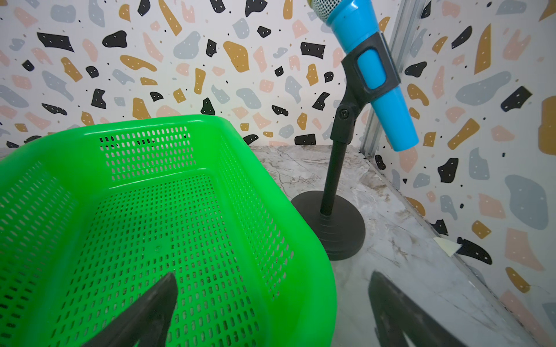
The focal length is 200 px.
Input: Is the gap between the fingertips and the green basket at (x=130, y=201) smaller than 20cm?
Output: No.
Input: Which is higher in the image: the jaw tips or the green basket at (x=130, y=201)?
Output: The green basket at (x=130, y=201).
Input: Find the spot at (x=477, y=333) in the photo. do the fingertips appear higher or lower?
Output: Higher.
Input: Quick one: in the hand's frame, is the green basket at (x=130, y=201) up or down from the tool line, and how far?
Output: Down by 8.8cm.
